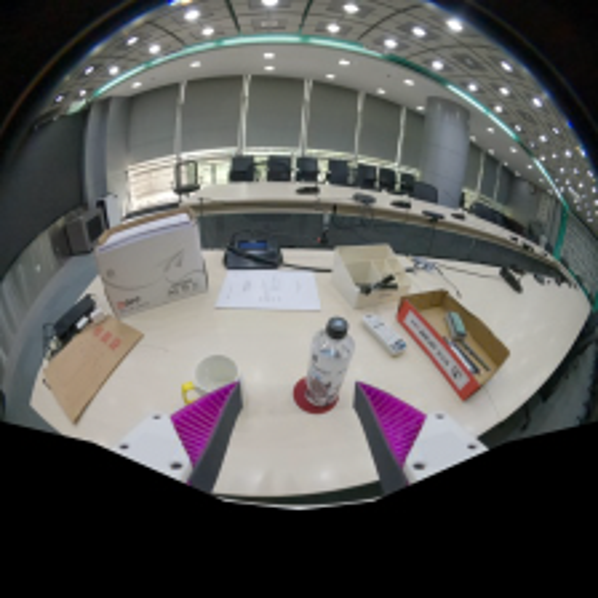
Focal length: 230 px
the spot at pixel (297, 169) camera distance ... 448.3 centimetres
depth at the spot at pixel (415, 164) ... 524.6 centimetres
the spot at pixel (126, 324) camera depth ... 52.7 centimetres
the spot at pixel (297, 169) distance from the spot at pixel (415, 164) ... 358.3 centimetres
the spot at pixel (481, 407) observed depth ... 38.5 centimetres
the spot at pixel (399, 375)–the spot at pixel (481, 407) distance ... 25.7 centimetres
